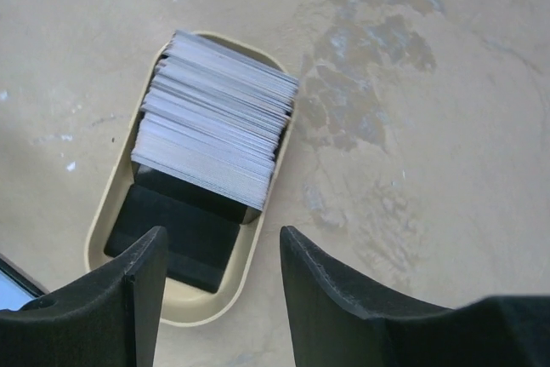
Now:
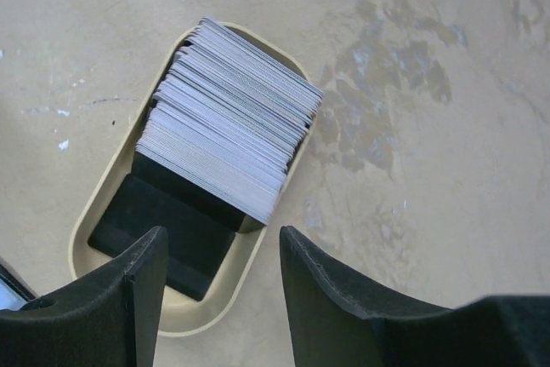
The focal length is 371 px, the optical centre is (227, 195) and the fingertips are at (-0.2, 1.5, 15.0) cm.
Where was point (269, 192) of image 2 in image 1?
[259, 180]
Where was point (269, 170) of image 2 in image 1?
[257, 160]
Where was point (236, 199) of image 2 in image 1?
[231, 191]
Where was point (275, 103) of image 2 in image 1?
[254, 97]
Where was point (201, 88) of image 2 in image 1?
[182, 94]
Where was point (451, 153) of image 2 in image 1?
[444, 118]
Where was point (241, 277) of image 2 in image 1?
[246, 267]
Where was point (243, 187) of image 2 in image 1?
[235, 179]
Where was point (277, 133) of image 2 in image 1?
[260, 124]
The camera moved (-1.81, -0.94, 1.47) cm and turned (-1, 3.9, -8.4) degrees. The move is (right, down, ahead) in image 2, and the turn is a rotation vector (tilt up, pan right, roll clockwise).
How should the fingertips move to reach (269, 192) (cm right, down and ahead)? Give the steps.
Match in image 1: (259, 180)
Lens distortion: small
Without the rotation = (259, 180) rotated by (1, -3.9, 8.4) degrees = (236, 177)
Disparity in x = 236 - 269 = -33 px
Pixels from centre = 236 - 227 = 9 px
Depth = (focal length * move right - pixels from centre * move ahead) / disparity = (371 * (-1.81) - 9 * 1.47) / (-33) = (-671.51 - 13.23) / (-33) = -684.74 / (-33) = 20.7 cm
Right of the camera = (x - centre x) * depth / focal length = (269 - 227) * 20.7 / 371 = 2.3 cm
Down from the camera = (y - centre y) * depth / focal length = (192 - 195) * 20.7 / 371 = -0.2 cm
From the fingertips = (right, down, depth) - fingertips = (2.3, -0.2, 20.7) - (-0.2, 1.5, 15.0) = (2.5, -1.7, 5.7) cm
Between the fingers? no
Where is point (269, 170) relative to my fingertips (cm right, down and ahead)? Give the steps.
Match in image 1: (257, 160)
Lens distortion: small
Without the rotation = (257, 160) rotated by (1, -3.9, 8.4) degrees = (237, 157)
Disparity in x = 237 - 269 = -32 px
Pixels from centre = 237 - 227 = 10 px
Depth = (focal length * move right - pixels from centre * move ahead) / disparity = (371 * (-1.81) - 10 * 1.47) / (-32) = (-671.51 - 14.7) / (-32) = -686.21 / (-32) = 21.4 cm
Right of the camera = (x - centre x) * depth / focal length = (269 - 227) * 21.4 / 371 = 2.4 cm
Down from the camera = (y - centre y) * depth / focal length = (170 - 195) * 21.4 / 371 = -1.4 cm
From the fingertips = (right, down, depth) - fingertips = (2.4, -1.4, 21.4) - (-0.2, 1.5, 15.0) = (2.6, -2.9, 6.4) cm
Between the fingers? no
